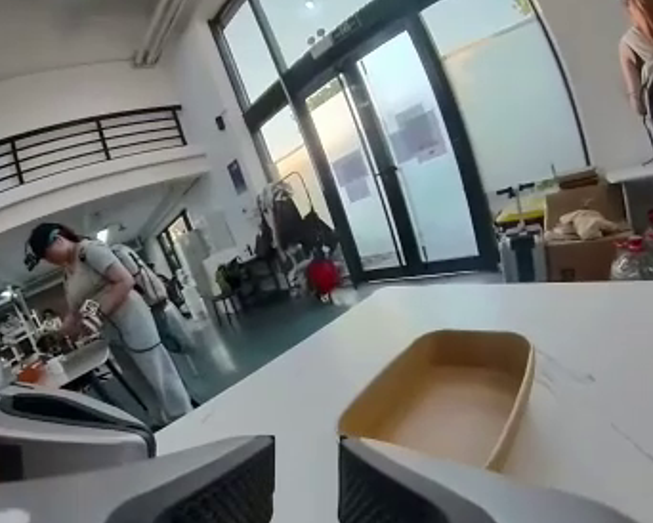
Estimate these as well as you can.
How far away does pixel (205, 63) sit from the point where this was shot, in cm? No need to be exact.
The depth is 359 centimetres.
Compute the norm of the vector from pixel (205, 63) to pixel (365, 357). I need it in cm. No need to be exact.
approx 472 centimetres
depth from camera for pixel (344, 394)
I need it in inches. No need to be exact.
Roughly 12 inches from the viewpoint.
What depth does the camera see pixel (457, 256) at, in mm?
Around 2765 millimetres.
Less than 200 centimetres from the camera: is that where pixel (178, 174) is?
no
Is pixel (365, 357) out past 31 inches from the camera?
no
